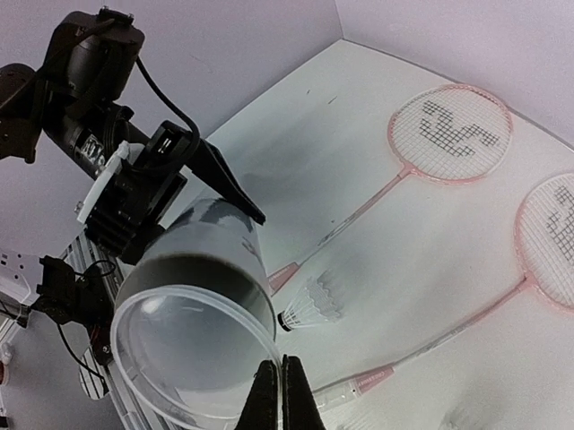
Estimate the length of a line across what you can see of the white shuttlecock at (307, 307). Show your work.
Physical size ≈ 5.2 cm
Opposite edges: (301, 287), (312, 325)
Size in pixels = √((312 − 301)² + (325 − 287)²) = 40 px
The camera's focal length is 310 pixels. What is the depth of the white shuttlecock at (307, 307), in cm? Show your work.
Depth = focal length × physical size / size in pixels = 310 × 5.2 / 40 = 40.3 cm
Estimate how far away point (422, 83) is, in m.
0.510
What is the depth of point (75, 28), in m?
0.151
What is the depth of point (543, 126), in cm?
39.7
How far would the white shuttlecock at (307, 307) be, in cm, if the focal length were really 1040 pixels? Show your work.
Depth = focal length × physical size / size in pixels = 1040 × 5.2 / 40 = 135.2 cm
